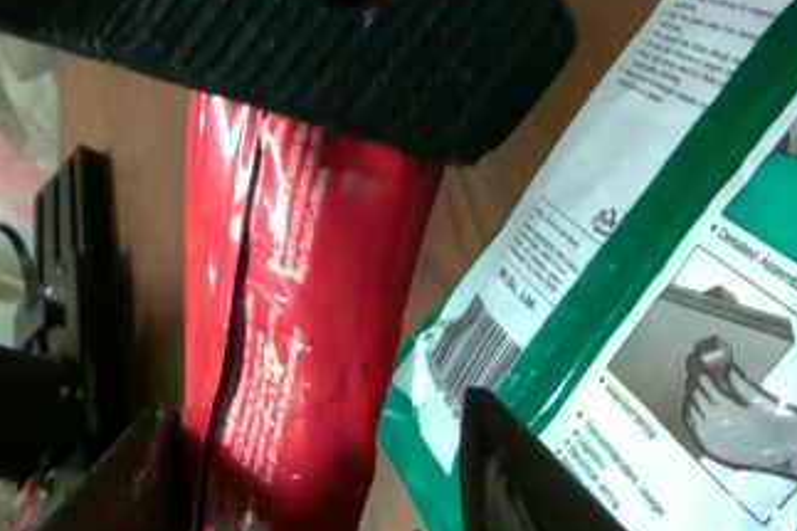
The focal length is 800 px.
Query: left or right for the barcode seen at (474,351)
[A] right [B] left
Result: A
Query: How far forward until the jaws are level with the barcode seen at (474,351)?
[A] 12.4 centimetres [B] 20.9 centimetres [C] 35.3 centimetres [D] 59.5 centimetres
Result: A
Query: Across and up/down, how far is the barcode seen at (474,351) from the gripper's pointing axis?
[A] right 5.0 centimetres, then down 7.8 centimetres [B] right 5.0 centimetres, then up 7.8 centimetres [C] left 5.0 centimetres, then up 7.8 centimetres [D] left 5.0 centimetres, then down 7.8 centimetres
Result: A
